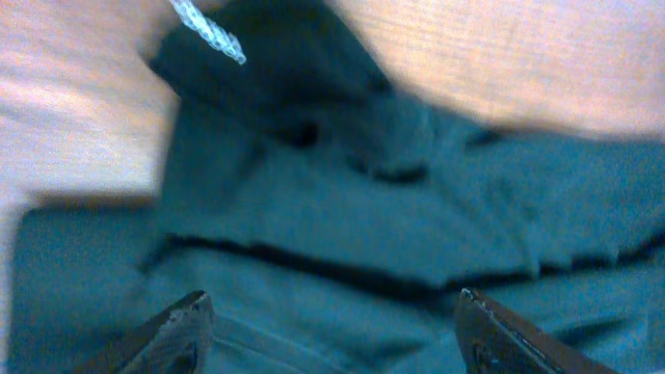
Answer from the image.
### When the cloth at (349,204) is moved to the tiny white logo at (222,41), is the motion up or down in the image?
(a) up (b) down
(a) up

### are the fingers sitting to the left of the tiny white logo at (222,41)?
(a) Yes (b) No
(b) No

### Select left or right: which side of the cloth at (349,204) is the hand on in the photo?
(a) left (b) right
(a) left

